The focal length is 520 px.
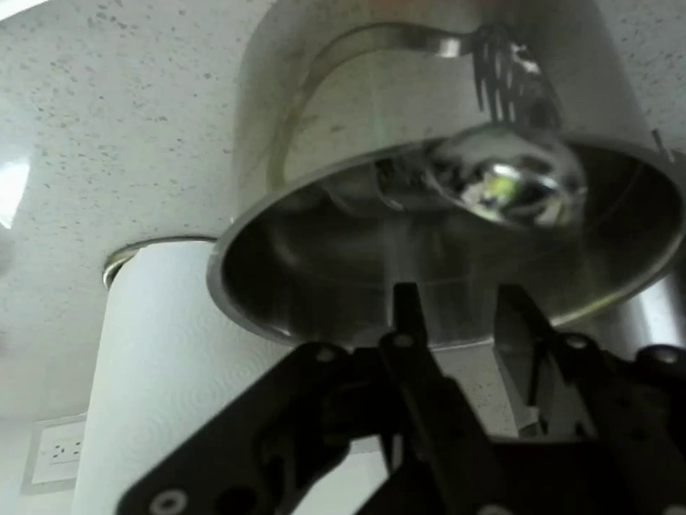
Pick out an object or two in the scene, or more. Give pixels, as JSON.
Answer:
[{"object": "shiny spoon bowl", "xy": [509, 174]}]

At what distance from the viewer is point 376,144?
6.29 inches

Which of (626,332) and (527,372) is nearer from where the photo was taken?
(527,372)

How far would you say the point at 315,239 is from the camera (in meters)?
0.265

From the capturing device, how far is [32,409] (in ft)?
2.686

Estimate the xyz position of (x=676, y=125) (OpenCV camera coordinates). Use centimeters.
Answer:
(17.8, -7.1, 27.5)

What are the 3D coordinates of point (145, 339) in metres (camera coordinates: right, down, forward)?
(-0.126, 0.052, 0.339)

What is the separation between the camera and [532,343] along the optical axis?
13.4cm

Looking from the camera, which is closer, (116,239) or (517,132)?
(517,132)

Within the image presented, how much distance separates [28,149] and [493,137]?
24.7 cm

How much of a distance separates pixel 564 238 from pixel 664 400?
148 mm

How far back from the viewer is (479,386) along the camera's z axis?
1.919 ft

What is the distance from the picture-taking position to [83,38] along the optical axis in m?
0.224

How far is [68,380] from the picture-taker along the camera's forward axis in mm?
682

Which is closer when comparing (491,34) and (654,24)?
(491,34)

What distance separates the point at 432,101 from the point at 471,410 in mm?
104

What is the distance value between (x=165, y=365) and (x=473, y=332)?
7.41 inches

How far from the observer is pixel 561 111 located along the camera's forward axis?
15.7 centimetres
